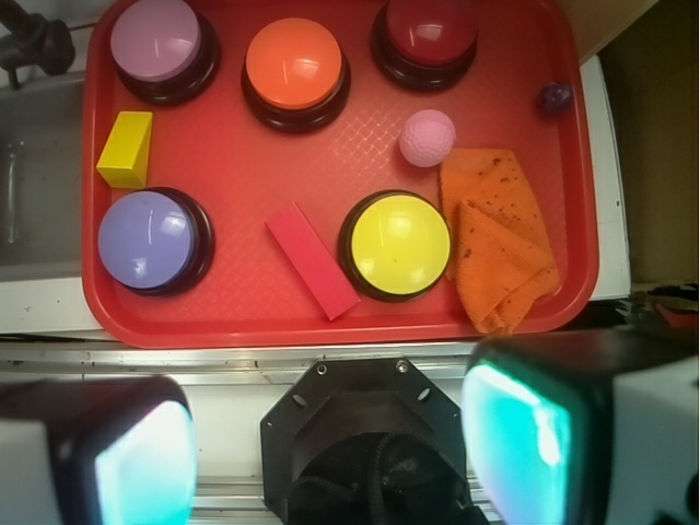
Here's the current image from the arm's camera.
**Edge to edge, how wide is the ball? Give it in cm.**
around 3.7 centimetres

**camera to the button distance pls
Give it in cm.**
around 25.2 centimetres

